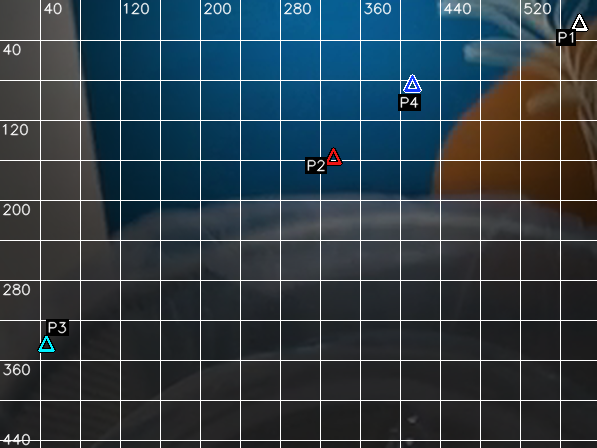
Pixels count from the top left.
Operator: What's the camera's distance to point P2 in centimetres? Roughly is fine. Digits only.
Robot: 39
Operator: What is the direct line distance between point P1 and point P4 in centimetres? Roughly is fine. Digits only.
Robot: 7
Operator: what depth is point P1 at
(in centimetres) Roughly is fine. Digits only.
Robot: 37
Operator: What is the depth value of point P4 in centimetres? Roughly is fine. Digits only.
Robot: 38
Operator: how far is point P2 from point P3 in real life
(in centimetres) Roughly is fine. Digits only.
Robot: 17
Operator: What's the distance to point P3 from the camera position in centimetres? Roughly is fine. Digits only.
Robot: 26
